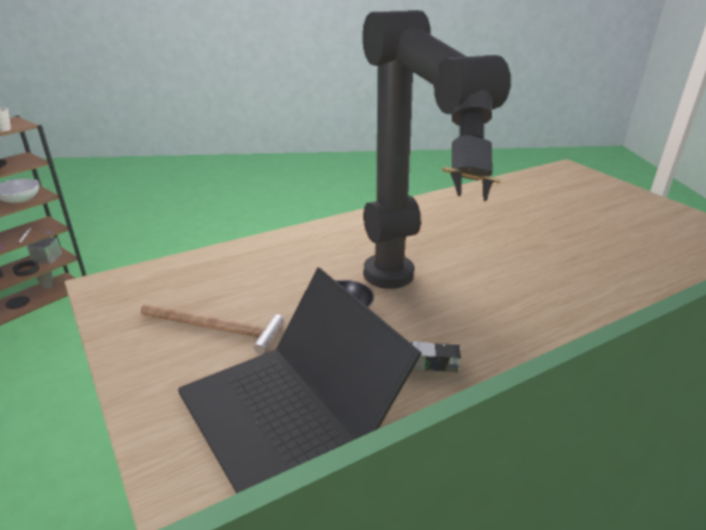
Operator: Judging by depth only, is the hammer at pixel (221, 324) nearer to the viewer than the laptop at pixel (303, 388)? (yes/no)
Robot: No.
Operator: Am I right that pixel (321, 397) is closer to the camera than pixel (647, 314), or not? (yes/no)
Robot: No.
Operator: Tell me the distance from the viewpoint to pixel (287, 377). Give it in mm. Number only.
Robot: 1075
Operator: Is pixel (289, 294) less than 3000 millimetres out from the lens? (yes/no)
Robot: Yes.
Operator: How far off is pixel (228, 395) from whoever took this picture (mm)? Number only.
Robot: 1030
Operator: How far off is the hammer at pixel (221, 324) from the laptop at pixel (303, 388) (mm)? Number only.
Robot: 274
